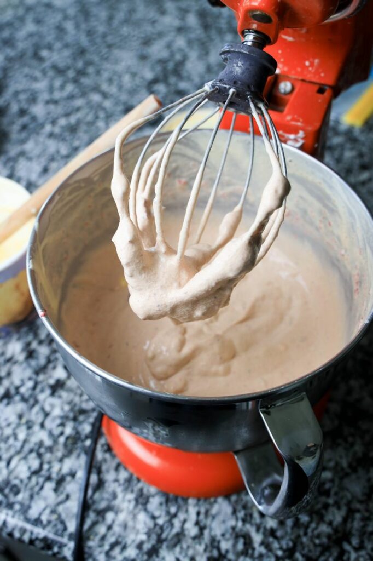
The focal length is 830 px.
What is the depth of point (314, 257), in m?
0.697
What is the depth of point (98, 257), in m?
0.691
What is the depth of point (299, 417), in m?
0.473
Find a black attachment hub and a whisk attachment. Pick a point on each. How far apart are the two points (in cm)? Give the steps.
Black attachment hub: at (242, 76), depth ~ 47.8 cm
Whisk attachment: at (143, 201), depth ~ 54.6 cm
Gap in the image plane ~ 8.9 cm
Depth gap = 54.6 - 47.8 = 6.8 cm
Distance = sqrt(gap in the image plane**2 + depth gap**2) = sqrt(8.9**2 + 6.8**2) = 11.2 cm
